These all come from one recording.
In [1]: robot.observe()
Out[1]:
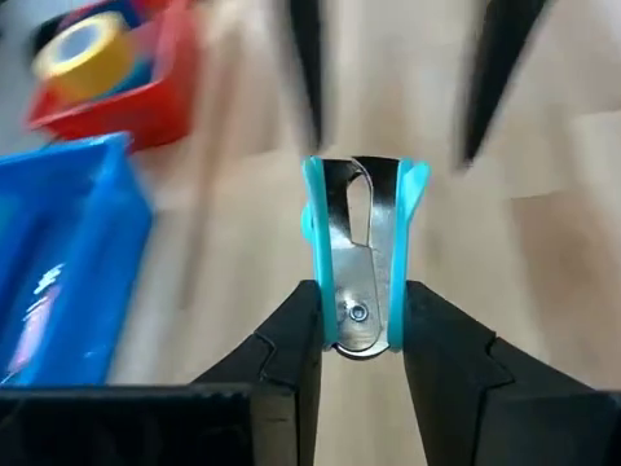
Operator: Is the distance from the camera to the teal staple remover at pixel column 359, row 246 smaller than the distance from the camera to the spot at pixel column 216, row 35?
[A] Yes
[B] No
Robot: A
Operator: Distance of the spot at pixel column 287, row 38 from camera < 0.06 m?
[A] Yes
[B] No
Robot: B
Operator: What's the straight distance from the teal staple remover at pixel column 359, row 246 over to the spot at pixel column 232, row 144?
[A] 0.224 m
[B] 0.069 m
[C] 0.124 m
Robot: A
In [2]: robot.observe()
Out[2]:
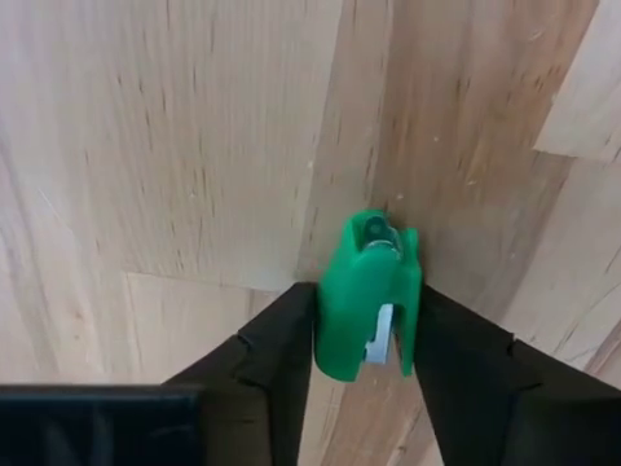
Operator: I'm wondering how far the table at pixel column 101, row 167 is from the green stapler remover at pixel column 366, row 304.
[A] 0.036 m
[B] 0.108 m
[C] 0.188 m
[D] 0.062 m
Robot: D
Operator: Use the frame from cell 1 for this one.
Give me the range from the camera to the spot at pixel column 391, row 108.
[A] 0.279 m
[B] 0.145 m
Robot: A
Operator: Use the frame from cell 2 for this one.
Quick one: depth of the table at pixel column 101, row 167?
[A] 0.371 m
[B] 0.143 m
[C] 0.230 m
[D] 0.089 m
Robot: D
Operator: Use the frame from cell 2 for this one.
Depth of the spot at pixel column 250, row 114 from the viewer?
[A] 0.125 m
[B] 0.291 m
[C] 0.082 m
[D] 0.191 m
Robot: C
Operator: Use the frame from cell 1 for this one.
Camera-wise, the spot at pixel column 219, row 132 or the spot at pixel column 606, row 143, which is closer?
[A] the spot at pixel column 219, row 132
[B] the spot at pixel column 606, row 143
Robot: B
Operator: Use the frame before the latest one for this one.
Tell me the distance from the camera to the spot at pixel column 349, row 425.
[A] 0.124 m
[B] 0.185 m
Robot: B
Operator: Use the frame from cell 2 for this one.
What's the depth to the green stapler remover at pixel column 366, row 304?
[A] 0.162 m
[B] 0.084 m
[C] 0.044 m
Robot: B
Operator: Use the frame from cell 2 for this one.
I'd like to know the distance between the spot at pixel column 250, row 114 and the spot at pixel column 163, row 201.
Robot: 0.028 m
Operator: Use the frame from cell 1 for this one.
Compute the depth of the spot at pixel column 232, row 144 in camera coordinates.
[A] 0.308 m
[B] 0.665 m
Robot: A
